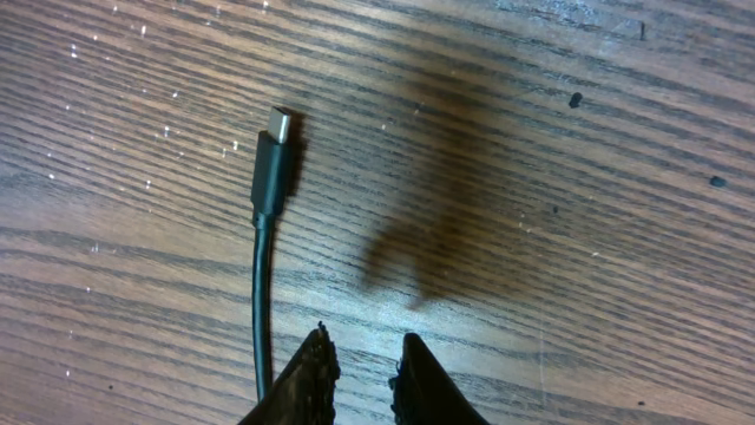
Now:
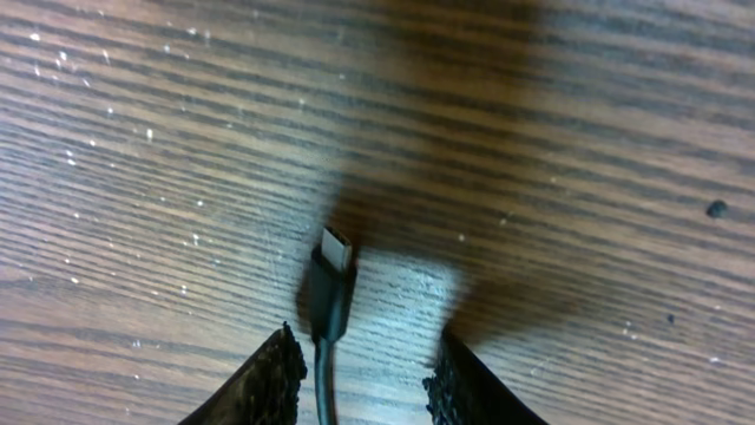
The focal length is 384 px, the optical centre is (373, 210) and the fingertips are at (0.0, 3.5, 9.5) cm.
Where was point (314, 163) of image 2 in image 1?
[270, 57]
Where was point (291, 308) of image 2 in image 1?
[240, 203]
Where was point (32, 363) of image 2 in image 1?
out of view
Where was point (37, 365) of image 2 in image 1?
out of view
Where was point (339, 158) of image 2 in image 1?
[290, 53]
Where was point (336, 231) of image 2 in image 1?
[280, 108]
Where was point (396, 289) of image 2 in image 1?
[330, 181]
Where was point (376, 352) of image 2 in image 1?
[310, 252]
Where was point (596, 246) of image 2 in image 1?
[489, 136]
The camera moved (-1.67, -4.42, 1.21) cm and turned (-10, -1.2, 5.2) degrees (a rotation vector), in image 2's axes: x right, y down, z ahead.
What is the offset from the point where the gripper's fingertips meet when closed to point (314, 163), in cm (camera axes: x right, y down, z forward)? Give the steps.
Match in image 1: (270, 57)
Lens distortion: small
Corrected for the turn = (270, 57) rotated by (10, 1.2, -5.2) degrees = (252, -15)
Disparity in y = -15 - 163 = -178 px
Pixels from centre = -15 - 210 = -225 px
Depth = (focal length × move down - pixels from centre × move ahead) / disparity = (384 × (-4.42) - (-225) × 1.21) / (-178) = (-1697.28 - (-272.25)) / (-178) = -1425.03 / (-178) = 8.0 cm
Right of the camera = (x - centre x) × depth / focal length = (314 - 373) × 8.0 / 384 = -1.2 cm
Down from the camera = (y - centre y) × depth / focal length = (163 - 210) × 8.0 / 384 = -1.0 cm
From the fingertips = (right, down, depth) - fingertips = (-1.2, -1.0, 8.0) - (0.0, 3.5, 9.5) = (-1.2, -4.5, -1.5) cm
Would closing now pinch that exact spot? no
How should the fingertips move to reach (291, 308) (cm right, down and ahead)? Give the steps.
Match in image 1: (240, 203)
Lens distortion: small
Corrected for the turn = (240, 203) rotated by (10, 1.2, -5.2) degrees = (244, 147)
Disparity in y = 147 - 308 = -161 px
Pixels from centre = 147 - 210 = -63 px
Depth = (focal length × move down - pixels from centre × move ahead) / disparity = (384 × (-4.42) - (-63) × 1.21) / (-161) = (-1697.28 - (-76.23)) / (-161) = -1621.05 / (-161) = 10.1 cm
Right of the camera = (x - centre x) × depth / focal length = (291 - 373) × 10.1 / 384 = -2.2 cm
Down from the camera = (y - centre y) × depth / focal length = (308 - 210) × 10.1 / 384 = 2.6 cm
From the fingertips = (right, down, depth) - fingertips = (-2.2, 2.6, 10.1) - (0.0, 3.5, 9.5) = (-2.2, -0.9, 0.6) cm
Would closing now pinch that exact spot? maybe
